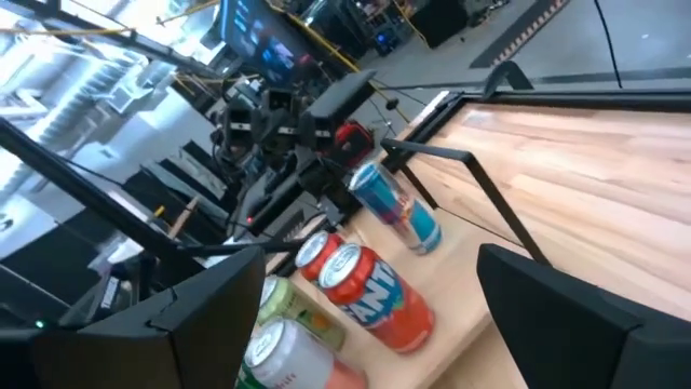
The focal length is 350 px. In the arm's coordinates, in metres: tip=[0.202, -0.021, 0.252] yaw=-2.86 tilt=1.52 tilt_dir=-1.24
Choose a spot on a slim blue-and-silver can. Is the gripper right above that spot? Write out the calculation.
Slim blue-and-silver can: at (402, 211)
Spot straight below the gripper: below the picture
Gap right in the picture ~ -0.044 m
Gap up in the picture ~ 0.295 m
Picture right, in the arm's axes = (cos(yaw), sin(yaw)) = (cos(-2.86), sin(-2.86)) = (-0.961, -0.278)
Picture up, in the arm's axes = (-sin(yaw), cos(yaw)) = (0.278, -0.961)
Move = gap right * picture right + gap up * picture up = -0.044 * (-0.961, -0.278) + 0.295 * (0.278, -0.961) = (0.124, -0.271) m
Goal = tip + move = (0.202, -0.021) + (0.124, -0.271) = (0.326, -0.292) m
Distance to move = sqrt(0.124**2 + (-0.271)**2) = 0.298 m
Lined up (within 0.02 m)? 0.298 >= 0.02, so no
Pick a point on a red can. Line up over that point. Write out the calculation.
Red can: at (363, 286)
Spot straight below the gripper: below the picture
Gap right in the picture ~ -0.092 m
Gap up in the picture ~ 0.166 m
Picture right, in the arm's axes = (cos(yaw), sin(yaw)) = (cos(-2.86), sin(-2.86)) = (-0.961, -0.278)
Picture up, in the arm's axes = (-sin(yaw), cos(yaw)) = (0.278, -0.961)
Move = gap right * picture right + gap up * picture up = -0.092 * (-0.961, -0.278) + 0.166 * (0.278, -0.961) = (0.135, -0.134) m
Goal = tip + move = (0.202, -0.021) + (0.135, -0.134) = (0.337, -0.155) m
Distance to move = sqrt(0.135**2 + (-0.134)**2) = 0.190 m
Lined up already (within 0.02 m)? 0.190 >= 0.02, so no
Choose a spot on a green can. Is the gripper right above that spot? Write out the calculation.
Green can: at (286, 303)
Spot straight below the gripper: below the picture
Gap right in the picture ~ -0.213 m
Gap up in the picture ~ 0.239 m
Picture right, in the arm's axes = (cos(yaw), sin(yaw)) = (cos(-2.86), sin(-2.86)) = (-0.961, -0.278)
Picture up, in the arm's axes = (-sin(yaw), cos(yaw)) = (0.278, -0.961)
Move = gap right * picture right + gap up * picture up = -0.213 * (-0.961, -0.278) + 0.239 * (0.278, -0.961) = (0.271, -0.170) m
Goal = tip + move = (0.202, -0.021) + (0.271, -0.170) = (0.473, -0.191) m
Distance to move = sqrt(0.271**2 + (-0.170)**2) = 0.320 m
Lined up (within 0.02 m)? 0.320 >= 0.02, so no
